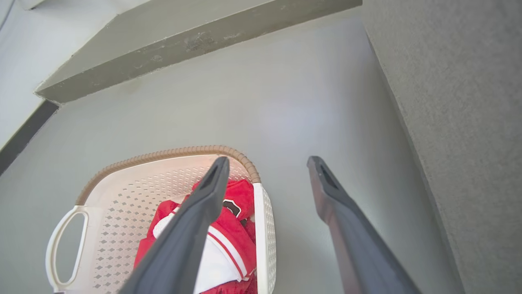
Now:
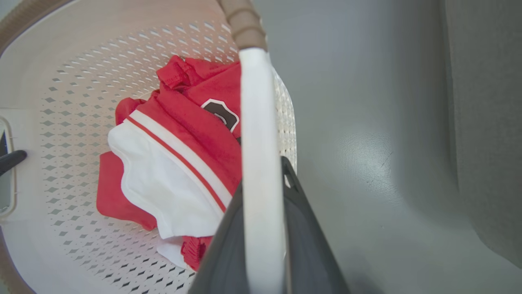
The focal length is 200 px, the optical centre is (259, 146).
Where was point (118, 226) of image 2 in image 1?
out of view
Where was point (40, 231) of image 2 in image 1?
out of view
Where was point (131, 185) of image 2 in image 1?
out of view
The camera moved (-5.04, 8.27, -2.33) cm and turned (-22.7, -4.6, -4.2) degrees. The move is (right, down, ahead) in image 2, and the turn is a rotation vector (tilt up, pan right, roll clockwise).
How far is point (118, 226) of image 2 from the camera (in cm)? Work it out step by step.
Same point in image 1: out of view, so can't triangulate
Depth ≈ 21.1 cm
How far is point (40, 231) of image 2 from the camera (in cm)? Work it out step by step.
Same point in image 1: out of view, so can't triangulate
Depth ≈ 17.2 cm
